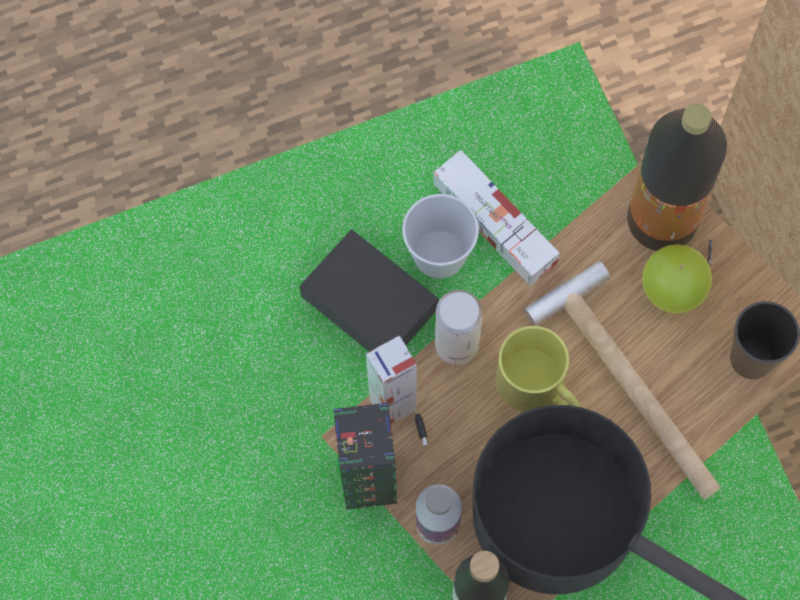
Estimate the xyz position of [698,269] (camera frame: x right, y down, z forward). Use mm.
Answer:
(354, -36, 2284)

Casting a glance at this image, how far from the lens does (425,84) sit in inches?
127.62

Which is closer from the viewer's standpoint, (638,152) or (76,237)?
(76,237)

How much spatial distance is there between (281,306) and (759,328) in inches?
22.68

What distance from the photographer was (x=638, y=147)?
10.506 ft

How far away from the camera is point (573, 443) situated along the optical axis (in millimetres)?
2288

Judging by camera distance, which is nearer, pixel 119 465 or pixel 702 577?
pixel 702 577

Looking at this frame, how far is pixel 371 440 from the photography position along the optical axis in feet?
6.854

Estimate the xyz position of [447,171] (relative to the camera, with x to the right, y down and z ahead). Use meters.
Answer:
(0.058, -0.157, 2.362)

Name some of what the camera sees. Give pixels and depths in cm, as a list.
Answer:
- box [368,294]: 231.0 cm
- pot [569,503]: 226.5 cm

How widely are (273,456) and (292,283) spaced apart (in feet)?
0.716

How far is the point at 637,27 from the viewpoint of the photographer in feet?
10.734

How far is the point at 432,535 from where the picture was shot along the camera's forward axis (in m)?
2.208

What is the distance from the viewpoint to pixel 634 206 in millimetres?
2314

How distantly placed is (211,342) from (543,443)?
16.50 inches

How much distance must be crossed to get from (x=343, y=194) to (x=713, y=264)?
46.4cm

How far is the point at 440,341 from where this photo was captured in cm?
226.3

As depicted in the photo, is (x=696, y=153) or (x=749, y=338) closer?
(x=696, y=153)
